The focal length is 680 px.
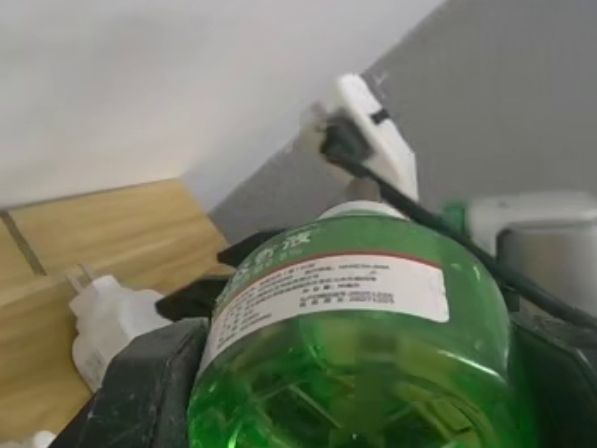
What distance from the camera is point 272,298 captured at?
81 millimetres

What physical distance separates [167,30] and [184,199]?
27.2 centimetres

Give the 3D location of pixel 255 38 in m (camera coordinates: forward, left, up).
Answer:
(0.444, 0.027, 0.115)

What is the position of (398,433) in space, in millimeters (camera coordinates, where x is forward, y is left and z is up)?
(79, -12, -25)

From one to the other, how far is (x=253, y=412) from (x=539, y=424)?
1.32 inches

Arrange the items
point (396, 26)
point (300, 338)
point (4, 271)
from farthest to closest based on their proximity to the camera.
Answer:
point (396, 26) > point (4, 271) > point (300, 338)

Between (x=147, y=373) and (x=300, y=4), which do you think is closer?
(x=147, y=373)

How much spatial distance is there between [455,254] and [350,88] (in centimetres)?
18.8

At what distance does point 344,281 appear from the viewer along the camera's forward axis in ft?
0.26

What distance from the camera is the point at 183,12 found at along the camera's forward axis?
0.34 metres

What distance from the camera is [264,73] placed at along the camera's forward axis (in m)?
0.53

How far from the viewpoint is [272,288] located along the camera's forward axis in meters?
0.08

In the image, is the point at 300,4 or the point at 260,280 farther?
the point at 300,4

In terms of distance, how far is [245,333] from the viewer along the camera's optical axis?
78mm

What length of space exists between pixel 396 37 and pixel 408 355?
65.7cm

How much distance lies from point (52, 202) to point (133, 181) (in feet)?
0.33

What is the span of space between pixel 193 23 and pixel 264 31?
0.294 feet

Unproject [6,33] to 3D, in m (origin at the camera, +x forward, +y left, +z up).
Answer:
(0.266, 0.110, 0.071)

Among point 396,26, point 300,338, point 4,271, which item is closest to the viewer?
point 300,338

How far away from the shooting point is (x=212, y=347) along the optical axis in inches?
3.22

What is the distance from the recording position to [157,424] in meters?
0.07

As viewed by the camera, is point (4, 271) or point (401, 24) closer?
point (4, 271)

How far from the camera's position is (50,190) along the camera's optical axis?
441mm
